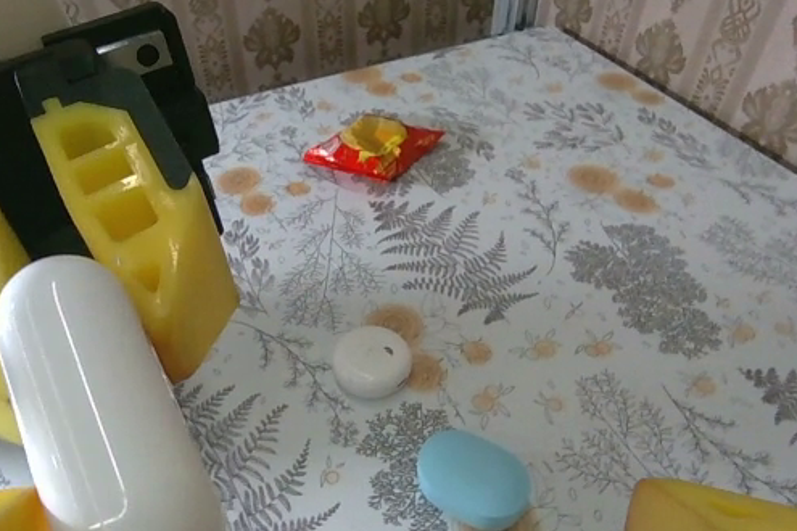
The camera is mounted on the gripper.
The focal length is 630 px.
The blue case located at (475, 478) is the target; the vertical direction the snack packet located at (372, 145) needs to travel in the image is down.
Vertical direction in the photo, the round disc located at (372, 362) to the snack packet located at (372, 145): up.
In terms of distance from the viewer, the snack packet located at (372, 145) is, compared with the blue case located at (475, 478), farther.
